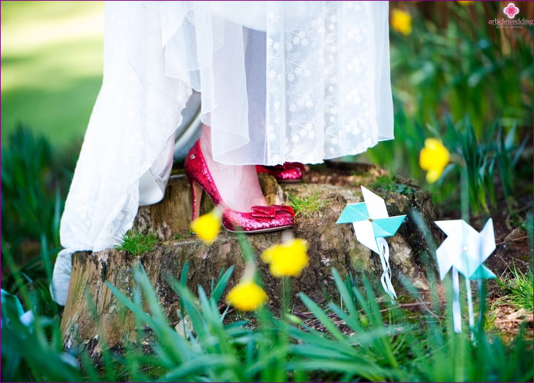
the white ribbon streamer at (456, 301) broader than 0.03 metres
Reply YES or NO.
NO.
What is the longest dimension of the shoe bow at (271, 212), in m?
0.08 metres.
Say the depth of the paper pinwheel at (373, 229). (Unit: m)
1.27 metres.
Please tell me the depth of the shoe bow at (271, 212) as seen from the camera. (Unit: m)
1.40 metres.
